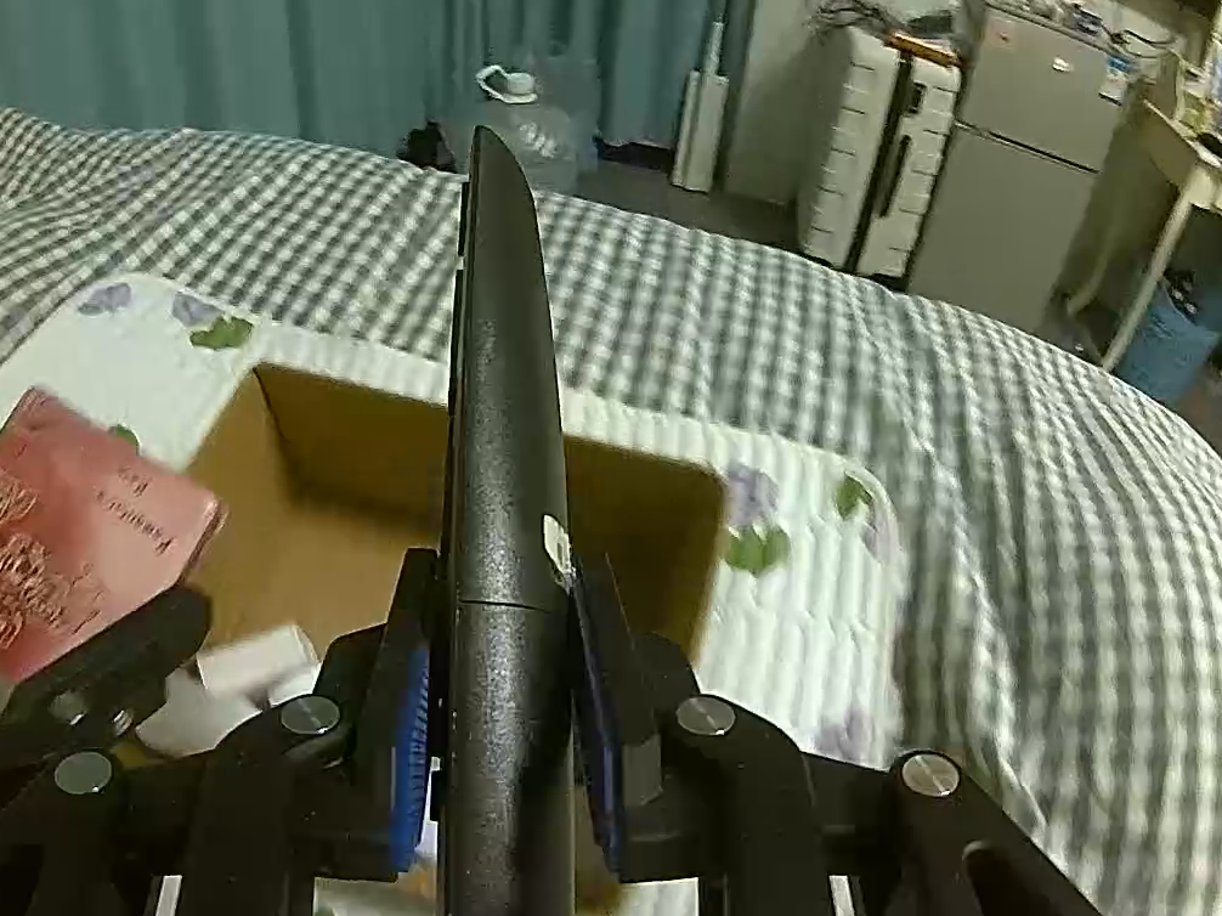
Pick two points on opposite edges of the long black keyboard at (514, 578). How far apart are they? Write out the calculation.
True span: about 1.8 cm
Opposite edges: (441, 578), (567, 578)
Apparent span = 567 - 441 = 126 px
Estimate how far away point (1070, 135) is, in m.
1.281
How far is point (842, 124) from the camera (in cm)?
148.3
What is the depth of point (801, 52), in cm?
179.5
